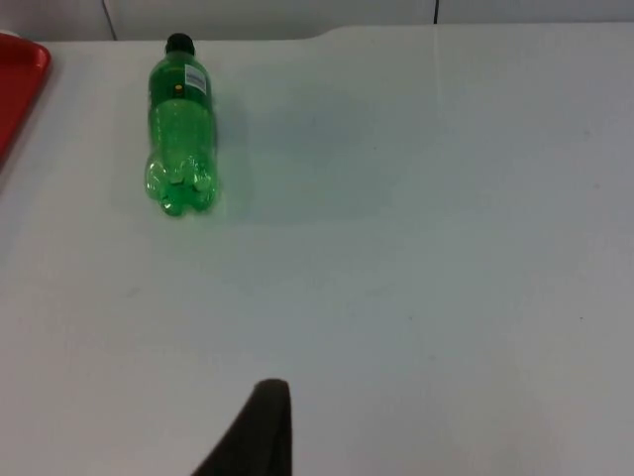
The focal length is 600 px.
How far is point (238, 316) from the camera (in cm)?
47.5
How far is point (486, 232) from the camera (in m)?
0.52
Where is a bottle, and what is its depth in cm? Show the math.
Location: (181, 178)
Opposite edges: (149, 124), (214, 124)
Span in the image = 214 - 149 = 65 px
Physical span ≈ 6.0 cm
Distance = focal length × physical span / span in the image = 600 × 6.0 / 65 = 55.4 cm
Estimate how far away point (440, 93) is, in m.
0.65
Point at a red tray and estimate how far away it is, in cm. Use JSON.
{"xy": [25, 59], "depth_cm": 69.9}
